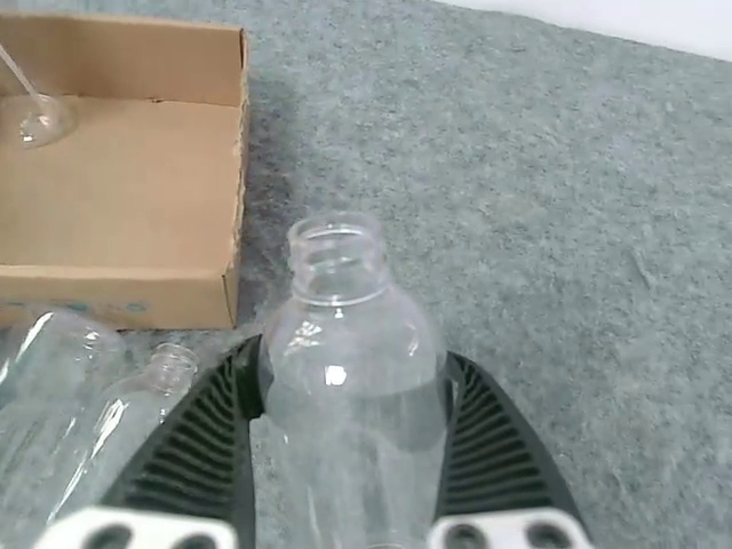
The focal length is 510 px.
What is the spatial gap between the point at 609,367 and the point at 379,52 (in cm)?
25.8

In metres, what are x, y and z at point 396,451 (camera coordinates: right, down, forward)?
(0.005, 0.041, 0.121)

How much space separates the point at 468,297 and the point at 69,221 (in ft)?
0.697

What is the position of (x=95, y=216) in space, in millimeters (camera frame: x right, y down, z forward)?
(-147, -31, 272)

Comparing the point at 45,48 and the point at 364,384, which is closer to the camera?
the point at 364,384

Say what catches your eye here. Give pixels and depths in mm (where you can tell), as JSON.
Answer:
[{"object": "clear capless bottle", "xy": [343, 343]}, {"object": "cardboard box", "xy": [125, 183], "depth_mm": 284}]

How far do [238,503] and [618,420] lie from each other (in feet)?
0.710

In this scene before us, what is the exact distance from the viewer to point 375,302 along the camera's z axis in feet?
0.395

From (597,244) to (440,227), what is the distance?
0.302 ft

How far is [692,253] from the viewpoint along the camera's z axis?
0.303 metres

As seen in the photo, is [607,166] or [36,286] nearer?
[36,286]

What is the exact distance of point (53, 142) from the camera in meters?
0.295

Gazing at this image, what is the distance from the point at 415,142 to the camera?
1.068ft

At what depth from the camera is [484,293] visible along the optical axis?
27.6 centimetres

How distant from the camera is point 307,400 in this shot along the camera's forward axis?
0.380 feet

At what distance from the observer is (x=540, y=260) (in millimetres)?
291

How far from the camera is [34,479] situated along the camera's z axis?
210 mm

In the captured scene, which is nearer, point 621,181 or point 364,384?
point 364,384
